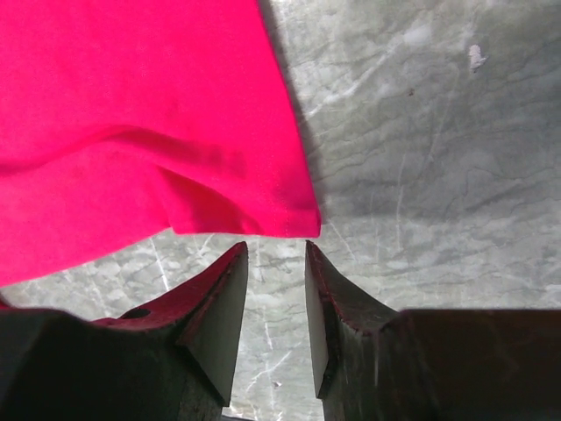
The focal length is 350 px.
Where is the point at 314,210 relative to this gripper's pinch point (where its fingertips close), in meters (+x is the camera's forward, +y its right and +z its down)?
(0.013, 0.018, -0.018)

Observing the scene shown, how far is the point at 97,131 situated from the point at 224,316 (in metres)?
0.132

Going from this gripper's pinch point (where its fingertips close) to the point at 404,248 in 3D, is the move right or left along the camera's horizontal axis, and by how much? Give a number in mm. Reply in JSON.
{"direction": "right", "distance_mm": 60}

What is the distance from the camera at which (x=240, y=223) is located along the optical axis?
182 mm

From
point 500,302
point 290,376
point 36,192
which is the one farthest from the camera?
point 290,376

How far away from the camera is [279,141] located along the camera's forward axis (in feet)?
0.486

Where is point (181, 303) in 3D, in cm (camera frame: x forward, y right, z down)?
(8.3, -2.6, 2.3)

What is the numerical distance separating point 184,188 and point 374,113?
10.6 cm

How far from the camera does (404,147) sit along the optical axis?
13.4 centimetres

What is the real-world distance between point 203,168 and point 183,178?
20mm

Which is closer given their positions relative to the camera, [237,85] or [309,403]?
[237,85]

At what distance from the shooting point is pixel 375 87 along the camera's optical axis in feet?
0.409

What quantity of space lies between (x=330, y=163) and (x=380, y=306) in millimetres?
79

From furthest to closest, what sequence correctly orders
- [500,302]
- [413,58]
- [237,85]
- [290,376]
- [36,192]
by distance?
[290,376] → [36,192] → [500,302] → [237,85] → [413,58]

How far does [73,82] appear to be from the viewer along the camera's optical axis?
0.536 ft

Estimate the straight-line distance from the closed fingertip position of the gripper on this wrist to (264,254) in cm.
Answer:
4.7

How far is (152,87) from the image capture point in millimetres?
153

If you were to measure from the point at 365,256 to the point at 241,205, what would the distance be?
0.067 metres

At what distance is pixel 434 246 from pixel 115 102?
0.538ft

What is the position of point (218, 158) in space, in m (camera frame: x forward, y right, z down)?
(0.163, -0.032, -0.024)

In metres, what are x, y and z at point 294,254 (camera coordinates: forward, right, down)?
(0.187, 0.004, 0.025)

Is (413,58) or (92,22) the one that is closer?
(413,58)

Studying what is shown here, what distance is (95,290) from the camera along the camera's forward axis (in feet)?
0.935

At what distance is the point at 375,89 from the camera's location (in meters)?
0.125

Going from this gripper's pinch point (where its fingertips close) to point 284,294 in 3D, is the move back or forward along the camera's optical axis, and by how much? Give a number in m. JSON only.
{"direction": "forward", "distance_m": 0.059}

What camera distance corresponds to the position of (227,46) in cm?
13.2
